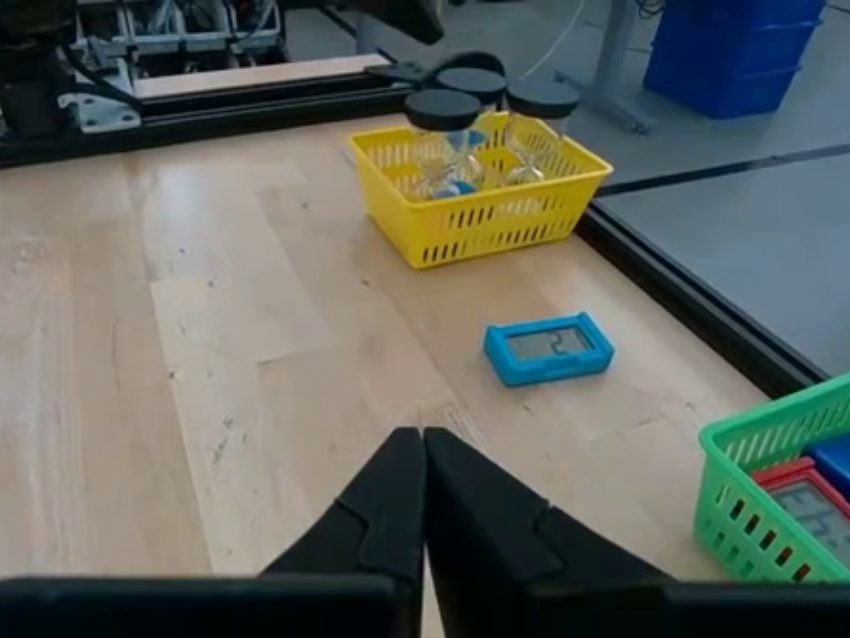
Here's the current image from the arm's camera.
What's the biggest dimension of the blue digital timer?
67 millimeters
depth of the yellow basket
403 millimeters
Work out how far the blue digital timer is from the camera's viewpoint.
343 millimeters
